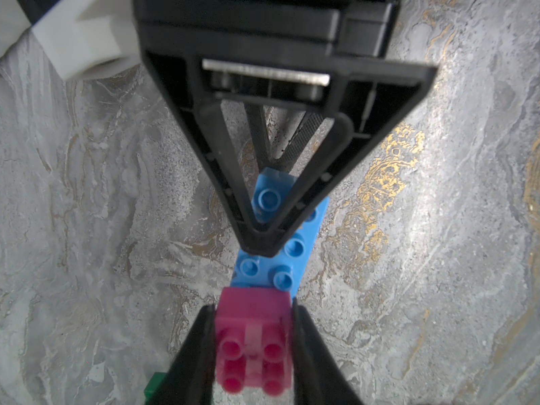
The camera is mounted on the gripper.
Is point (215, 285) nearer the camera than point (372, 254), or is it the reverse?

point (372, 254)

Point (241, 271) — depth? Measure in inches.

4.1 in

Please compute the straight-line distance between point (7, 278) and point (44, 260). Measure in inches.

2.6 in

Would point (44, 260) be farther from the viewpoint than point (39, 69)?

yes

